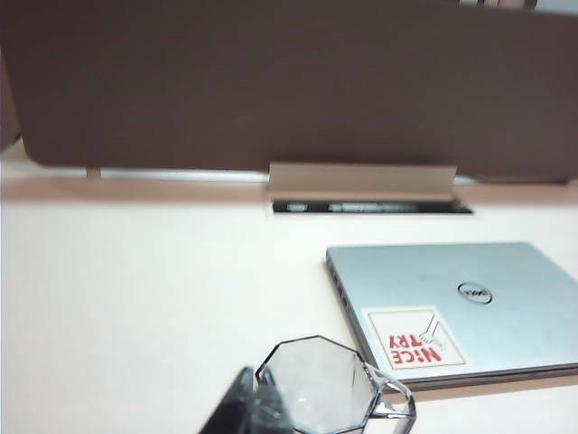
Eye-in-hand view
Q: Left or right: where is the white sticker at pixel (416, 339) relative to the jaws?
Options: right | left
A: right
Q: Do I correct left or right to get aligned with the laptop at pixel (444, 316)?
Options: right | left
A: right
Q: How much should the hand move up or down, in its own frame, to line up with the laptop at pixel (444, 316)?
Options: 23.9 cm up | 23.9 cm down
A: 23.9 cm down
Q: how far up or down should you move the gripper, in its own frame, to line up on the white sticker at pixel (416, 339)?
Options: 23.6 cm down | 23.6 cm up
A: 23.6 cm down
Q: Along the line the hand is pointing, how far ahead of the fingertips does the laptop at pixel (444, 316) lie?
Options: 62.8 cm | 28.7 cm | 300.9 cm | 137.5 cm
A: 28.7 cm
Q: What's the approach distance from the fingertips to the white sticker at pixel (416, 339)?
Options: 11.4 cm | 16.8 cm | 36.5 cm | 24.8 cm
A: 24.8 cm
